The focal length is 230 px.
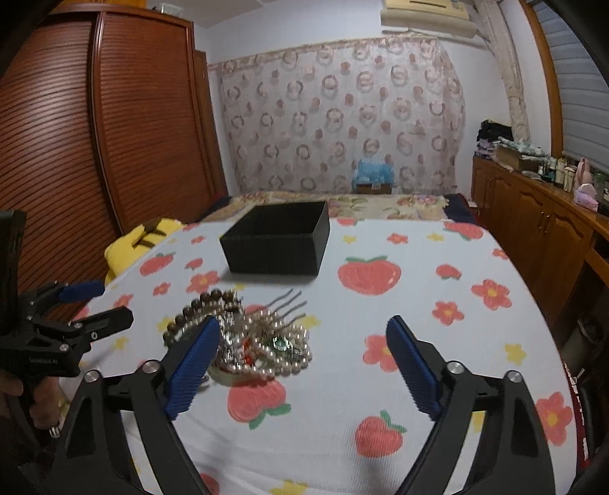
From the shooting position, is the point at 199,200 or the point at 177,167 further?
the point at 199,200

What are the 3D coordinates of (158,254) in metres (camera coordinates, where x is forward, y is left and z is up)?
(0.429, 0.308, 0.005)

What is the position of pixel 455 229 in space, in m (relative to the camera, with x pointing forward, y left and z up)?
(0.349, -0.267, 0.049)

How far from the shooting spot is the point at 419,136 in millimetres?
1698

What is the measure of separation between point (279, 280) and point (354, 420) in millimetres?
197

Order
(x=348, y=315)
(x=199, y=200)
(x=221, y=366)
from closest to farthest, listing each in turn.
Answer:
(x=221, y=366) < (x=348, y=315) < (x=199, y=200)

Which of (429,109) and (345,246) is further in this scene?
(429,109)

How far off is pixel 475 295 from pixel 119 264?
824mm

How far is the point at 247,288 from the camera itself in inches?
11.53

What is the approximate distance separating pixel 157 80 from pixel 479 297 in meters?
1.49

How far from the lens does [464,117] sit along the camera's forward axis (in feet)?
4.78

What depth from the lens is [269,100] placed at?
186.0cm

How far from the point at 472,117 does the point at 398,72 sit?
0.79m

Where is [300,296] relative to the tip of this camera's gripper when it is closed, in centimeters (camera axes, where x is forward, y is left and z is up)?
(13.9, 0.4, -0.9)

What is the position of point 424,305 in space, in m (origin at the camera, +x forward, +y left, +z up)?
(0.222, -0.129, -0.051)

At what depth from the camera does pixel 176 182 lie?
3.573 feet

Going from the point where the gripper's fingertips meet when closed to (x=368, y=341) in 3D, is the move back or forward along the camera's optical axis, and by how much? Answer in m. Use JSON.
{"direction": "forward", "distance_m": 0.070}

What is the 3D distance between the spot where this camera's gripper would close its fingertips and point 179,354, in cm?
7.3

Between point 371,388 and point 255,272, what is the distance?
0.703 ft

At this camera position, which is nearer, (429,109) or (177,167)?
(177,167)

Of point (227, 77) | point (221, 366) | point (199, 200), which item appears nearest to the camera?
point (221, 366)

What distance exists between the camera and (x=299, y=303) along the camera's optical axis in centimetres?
25.7

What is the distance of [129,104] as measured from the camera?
672 mm

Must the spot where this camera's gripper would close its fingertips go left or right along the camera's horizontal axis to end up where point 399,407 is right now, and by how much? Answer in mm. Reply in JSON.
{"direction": "right", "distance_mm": 70}

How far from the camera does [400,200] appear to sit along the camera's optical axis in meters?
1.28

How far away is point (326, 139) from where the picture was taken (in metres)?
1.97

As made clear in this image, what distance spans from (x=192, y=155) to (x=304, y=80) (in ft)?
4.30
